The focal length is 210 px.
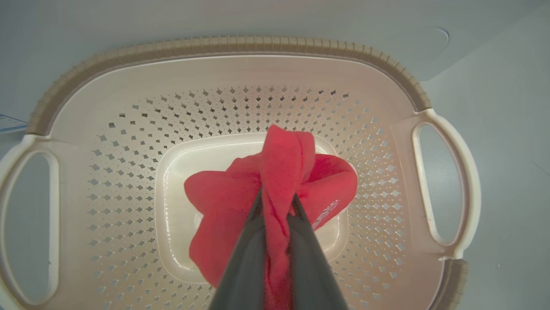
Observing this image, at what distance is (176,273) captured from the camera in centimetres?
21.5

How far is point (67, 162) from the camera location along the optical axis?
0.478ft

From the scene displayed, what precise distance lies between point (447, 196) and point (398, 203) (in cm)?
19.3

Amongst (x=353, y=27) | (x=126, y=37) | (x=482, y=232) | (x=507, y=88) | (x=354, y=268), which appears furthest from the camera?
(x=507, y=88)

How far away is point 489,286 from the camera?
0.869 ft

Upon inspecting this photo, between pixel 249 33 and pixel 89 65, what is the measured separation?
0.321 ft

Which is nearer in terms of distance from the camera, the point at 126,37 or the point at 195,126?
the point at 126,37

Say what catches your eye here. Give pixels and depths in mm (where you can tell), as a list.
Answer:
- red jersey [223,194]
- basket [223,43]: 130 mm

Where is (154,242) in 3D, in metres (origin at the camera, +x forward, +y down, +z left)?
(0.217, 0.096, 0.128)

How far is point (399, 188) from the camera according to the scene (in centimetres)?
15.7

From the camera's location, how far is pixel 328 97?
0.175 meters

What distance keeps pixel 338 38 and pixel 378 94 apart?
5.3 cm

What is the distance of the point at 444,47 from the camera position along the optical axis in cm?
21.2

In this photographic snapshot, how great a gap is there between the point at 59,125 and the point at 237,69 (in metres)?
0.123

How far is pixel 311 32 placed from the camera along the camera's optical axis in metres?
0.146

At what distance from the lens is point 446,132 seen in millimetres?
123

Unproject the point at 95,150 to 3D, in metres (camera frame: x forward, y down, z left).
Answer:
(0.165, -0.001, 0.146)

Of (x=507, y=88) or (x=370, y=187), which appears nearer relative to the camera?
(x=370, y=187)
